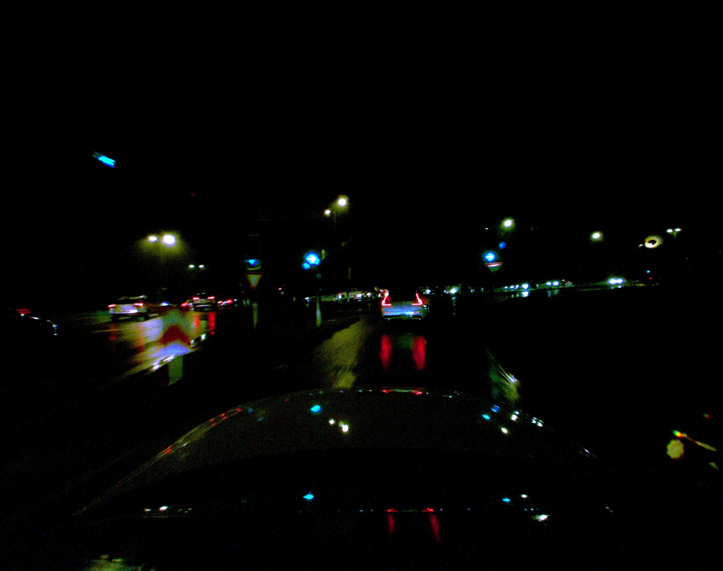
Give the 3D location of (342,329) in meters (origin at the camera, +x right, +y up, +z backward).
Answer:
(-0.88, -1.64, -9.84)

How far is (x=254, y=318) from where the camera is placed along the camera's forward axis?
49.0 ft

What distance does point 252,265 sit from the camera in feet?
103

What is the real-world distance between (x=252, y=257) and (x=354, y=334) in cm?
2630

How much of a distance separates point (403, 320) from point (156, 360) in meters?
7.33

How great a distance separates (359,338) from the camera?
8.06 meters

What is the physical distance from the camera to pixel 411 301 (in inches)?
395

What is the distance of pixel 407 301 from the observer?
10.1 metres

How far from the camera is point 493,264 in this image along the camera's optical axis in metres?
12.1

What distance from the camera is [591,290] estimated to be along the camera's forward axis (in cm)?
2213

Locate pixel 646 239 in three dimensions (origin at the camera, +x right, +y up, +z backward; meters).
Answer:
(21.65, 3.36, -20.93)

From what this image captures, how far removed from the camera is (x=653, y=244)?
20.4m

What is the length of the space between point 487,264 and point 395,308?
16.7 ft

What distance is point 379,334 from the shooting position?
28.4 feet

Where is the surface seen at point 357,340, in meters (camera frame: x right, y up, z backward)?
(-0.26, -1.63, -7.89)

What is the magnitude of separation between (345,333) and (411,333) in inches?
86.6

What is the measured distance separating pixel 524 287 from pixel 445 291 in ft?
59.0
